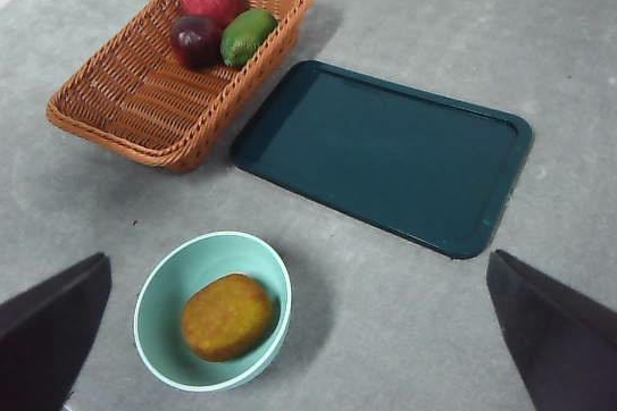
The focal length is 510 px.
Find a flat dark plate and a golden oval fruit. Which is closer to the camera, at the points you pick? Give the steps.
Flat dark plate: pixel (385, 153), depth ≈ 50.0 cm
Golden oval fruit: pixel (226, 316), depth ≈ 39.1 cm
Comparison: 39.1 < 50.0
Answer: golden oval fruit
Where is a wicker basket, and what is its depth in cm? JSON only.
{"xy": [143, 100], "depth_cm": 60.1}
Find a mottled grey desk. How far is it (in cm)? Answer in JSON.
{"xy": [608, 80], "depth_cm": 51.1}
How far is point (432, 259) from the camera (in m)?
0.430
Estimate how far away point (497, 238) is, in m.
0.432
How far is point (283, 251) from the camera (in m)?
0.462
